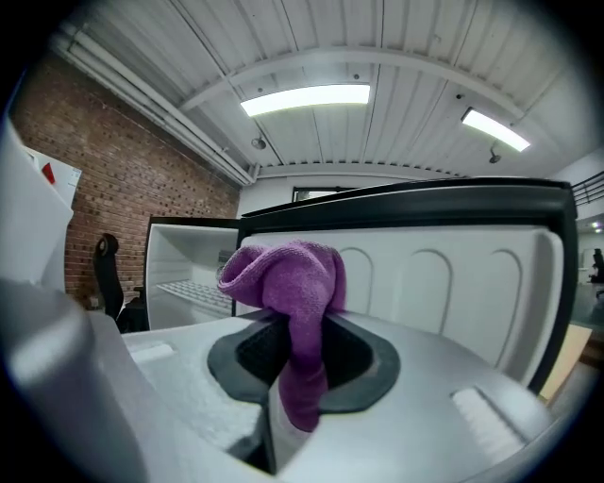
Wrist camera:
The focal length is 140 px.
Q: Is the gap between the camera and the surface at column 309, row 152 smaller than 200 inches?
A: Yep
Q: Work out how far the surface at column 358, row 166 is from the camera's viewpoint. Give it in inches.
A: 88.1 inches
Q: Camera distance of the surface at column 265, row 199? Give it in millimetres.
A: 2648 millimetres
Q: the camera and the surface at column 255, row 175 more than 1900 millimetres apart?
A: Yep
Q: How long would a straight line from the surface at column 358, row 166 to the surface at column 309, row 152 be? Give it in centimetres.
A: 87.8 centimetres
